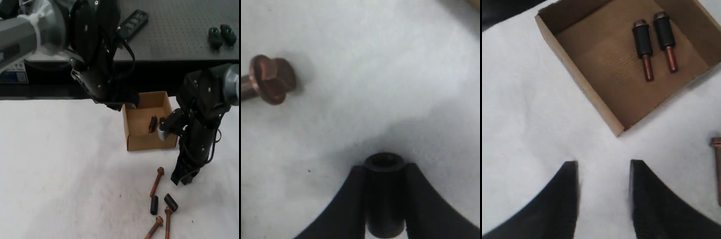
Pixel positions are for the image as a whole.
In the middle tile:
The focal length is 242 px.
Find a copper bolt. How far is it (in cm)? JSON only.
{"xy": [271, 79], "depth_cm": 9.4}
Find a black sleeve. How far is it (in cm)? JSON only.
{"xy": [384, 194], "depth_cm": 10.0}
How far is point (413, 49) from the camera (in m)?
0.100
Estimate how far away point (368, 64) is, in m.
0.101
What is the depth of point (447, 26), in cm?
9.8
